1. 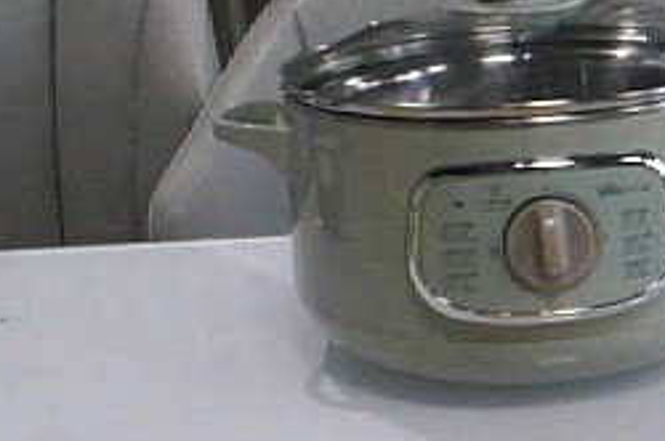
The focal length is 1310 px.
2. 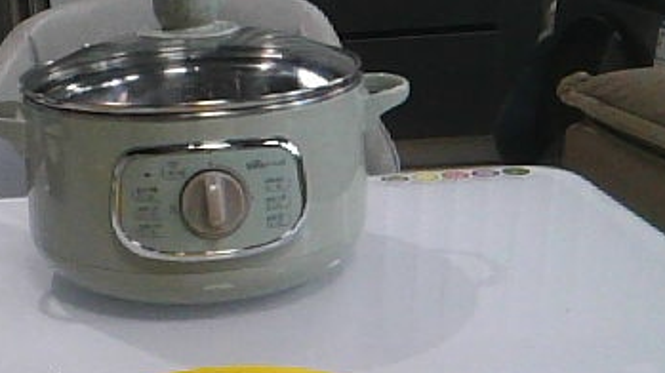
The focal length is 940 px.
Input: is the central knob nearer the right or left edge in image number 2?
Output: left
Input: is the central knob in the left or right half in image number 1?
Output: right
